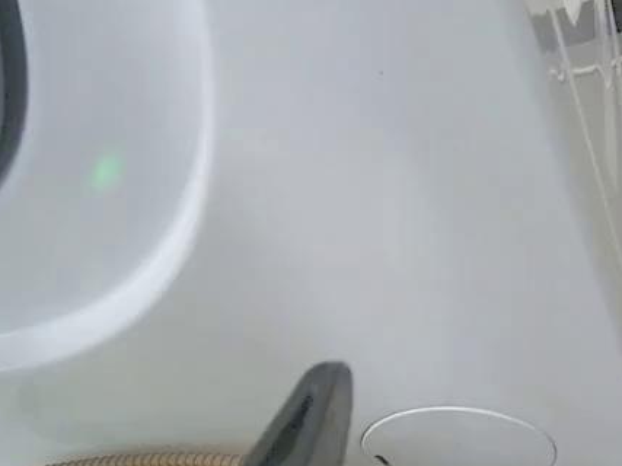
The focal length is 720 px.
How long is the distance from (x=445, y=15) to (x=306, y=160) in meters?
0.07

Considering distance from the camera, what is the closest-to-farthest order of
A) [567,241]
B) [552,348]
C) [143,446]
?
1. [567,241]
2. [552,348]
3. [143,446]

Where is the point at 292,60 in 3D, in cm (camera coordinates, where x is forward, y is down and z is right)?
(23.0, -5.1, -0.5)

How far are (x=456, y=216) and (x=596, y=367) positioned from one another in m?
0.11

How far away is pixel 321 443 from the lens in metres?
0.09

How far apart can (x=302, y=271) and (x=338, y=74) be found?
9.6 centimetres

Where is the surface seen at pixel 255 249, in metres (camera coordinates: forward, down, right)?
(0.295, 0.007, -0.021)

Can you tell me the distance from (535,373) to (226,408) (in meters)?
0.17

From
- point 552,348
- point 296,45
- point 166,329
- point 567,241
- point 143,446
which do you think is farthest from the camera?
point 143,446

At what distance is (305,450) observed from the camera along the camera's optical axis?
8.8cm

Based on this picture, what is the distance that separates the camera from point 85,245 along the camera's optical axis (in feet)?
1.15

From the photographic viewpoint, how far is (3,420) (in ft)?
1.50

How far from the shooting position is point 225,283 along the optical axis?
1.038 ft

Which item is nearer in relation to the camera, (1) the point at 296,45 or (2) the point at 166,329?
(1) the point at 296,45

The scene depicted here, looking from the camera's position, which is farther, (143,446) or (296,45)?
(143,446)

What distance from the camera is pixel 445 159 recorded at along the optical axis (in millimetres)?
243

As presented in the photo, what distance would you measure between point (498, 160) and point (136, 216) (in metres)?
0.16

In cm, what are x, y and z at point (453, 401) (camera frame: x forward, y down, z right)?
(35.1, 8.4, 7.0)

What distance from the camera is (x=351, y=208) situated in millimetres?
269

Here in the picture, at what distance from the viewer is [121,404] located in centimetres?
41.3

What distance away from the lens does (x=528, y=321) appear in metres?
0.29

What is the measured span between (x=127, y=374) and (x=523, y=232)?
227 mm
